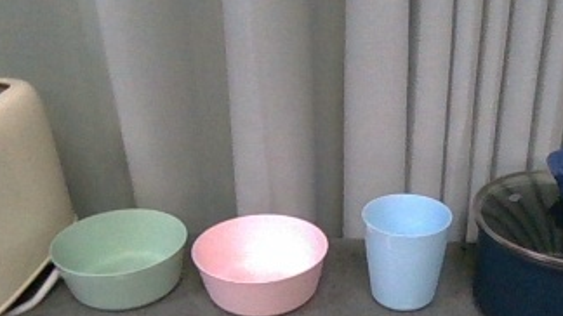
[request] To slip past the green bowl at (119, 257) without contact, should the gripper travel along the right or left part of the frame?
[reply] right
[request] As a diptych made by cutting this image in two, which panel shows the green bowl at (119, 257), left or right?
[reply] left
